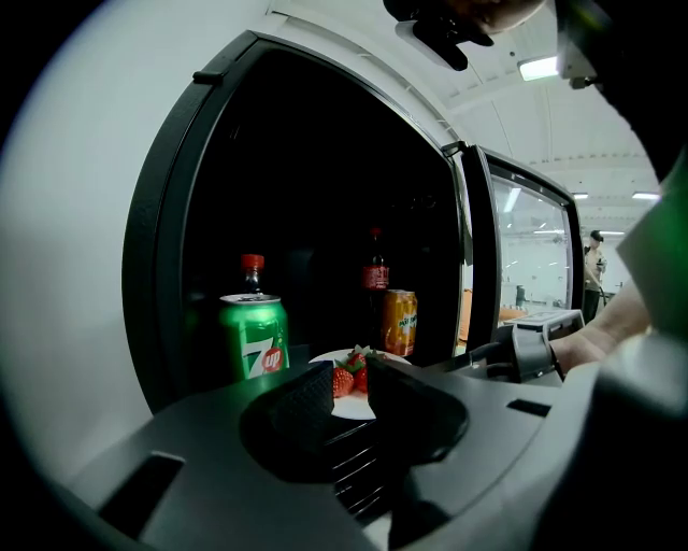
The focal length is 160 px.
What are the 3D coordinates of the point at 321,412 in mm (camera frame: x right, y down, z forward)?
(-15, 84, 82)

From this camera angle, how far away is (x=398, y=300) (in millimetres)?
257

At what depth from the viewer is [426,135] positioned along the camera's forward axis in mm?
177

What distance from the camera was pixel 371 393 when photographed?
0.095 meters

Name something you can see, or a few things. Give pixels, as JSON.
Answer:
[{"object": "dark fridge", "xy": [152, 268]}]

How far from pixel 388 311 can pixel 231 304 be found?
22.5 centimetres

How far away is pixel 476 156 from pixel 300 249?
1.252 ft

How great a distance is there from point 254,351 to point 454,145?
0.403m

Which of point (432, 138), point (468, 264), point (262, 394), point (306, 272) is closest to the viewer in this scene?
point (262, 394)

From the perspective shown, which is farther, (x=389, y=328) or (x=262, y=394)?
(x=389, y=328)

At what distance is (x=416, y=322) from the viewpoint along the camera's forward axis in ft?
0.861

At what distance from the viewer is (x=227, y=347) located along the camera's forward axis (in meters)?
0.102

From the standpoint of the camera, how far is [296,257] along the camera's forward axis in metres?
0.350

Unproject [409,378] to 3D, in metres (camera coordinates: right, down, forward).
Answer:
(0.030, 0.048, 0.067)

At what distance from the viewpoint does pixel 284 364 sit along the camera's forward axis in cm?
12.8

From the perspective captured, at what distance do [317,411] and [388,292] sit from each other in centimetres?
22.0

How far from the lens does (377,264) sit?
315mm

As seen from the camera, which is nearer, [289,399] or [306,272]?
[289,399]
